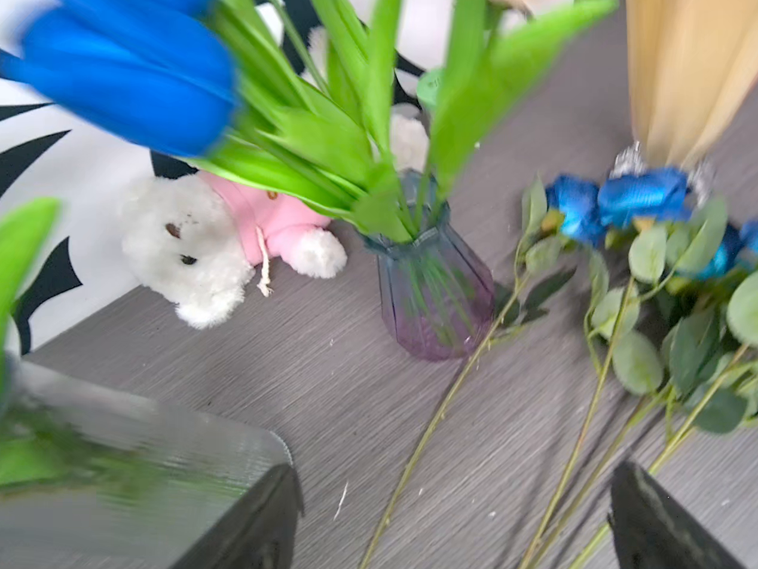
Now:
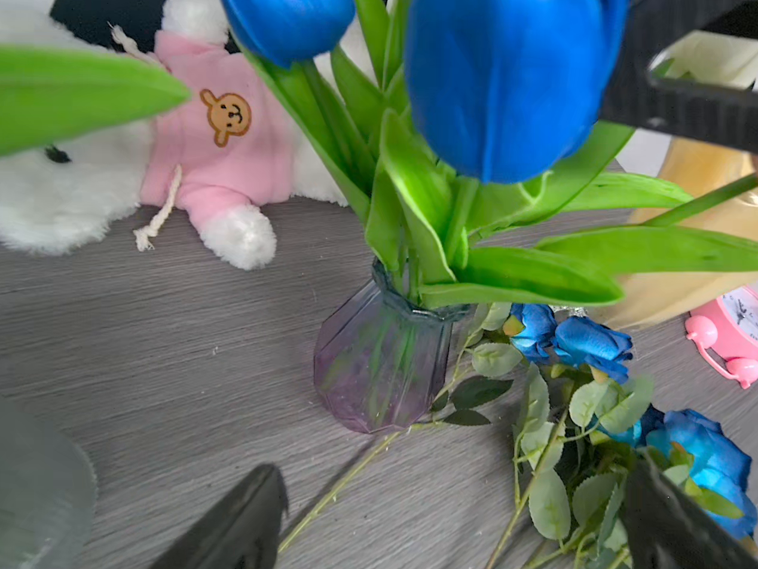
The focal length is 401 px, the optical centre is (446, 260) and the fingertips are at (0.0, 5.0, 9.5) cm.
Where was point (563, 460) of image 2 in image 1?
[642, 318]
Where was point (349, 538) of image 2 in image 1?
[464, 442]
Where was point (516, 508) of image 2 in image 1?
[600, 378]
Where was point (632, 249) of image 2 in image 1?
[466, 113]
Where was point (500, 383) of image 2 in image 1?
[565, 276]
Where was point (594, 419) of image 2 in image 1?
[668, 267]
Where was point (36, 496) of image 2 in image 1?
[244, 464]
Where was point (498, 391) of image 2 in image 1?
[559, 283]
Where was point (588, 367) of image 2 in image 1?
[635, 220]
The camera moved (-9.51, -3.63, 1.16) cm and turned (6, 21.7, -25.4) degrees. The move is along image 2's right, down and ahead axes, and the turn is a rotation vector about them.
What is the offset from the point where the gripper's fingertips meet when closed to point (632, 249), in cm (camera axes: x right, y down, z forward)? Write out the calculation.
In image 1: (466, 113)
Lens distortion: small
Corrected for the turn = (466, 113) rotated by (-6, -21.7, 25.4) degrees = (370, 144)
Shift in x = 370 - 632 = -262 px
Pixels from centre = 370 - 446 = -76 px
Depth = (focal length * move right - pixels from centre * move ahead) / shift = (401 * (-9.51) - (-76) * 1.16) / (-262) = (-3813.51 - (-88.16)) / (-262) = -3725.35 / (-262) = 14.2 cm
Right of the camera = (x - centre x) * depth / focal length = (632 - 446) * 14.2 / 401 = 6.6 cm
Down from the camera = (y - centre y) * depth / focal length = (249 - 260) * 14.2 / 401 = -0.4 cm
Offset = (right, down, depth) - fingertips = (6.6, -0.4, 14.2) - (0.0, 5.0, 9.5) = (6.6, -5.4, 4.7) cm
If I closed now, would that point be between the fingertips? no
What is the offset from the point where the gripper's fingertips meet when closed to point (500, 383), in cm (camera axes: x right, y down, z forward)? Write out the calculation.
In image 1: (565, 276)
Lens distortion: small
Corrected for the turn = (565, 276) rotated by (-6, -21.7, 25.4) degrees = (388, 332)
Shift in x = 388 - 500 = -112 px
Pixels from centre = 388 - 446 = -58 px
Depth = (focal length * move right - pixels from centre * move ahead) / shift = (401 * (-9.51) - (-58) * 1.16) / (-112) = (-3813.51 - (-67.28)) / (-112) = -3746.23 / (-112) = 33.4 cm
Right of the camera ≈ 4.5 cm
Down from the camera ≈ 9.6 cm
Offset = (right, down, depth) - fingertips = (4.5, 9.6, 33.4) - (0.0, 5.0, 9.5) = (4.5, 4.6, 23.9) cm
If I closed now, would that point be between the fingertips? no
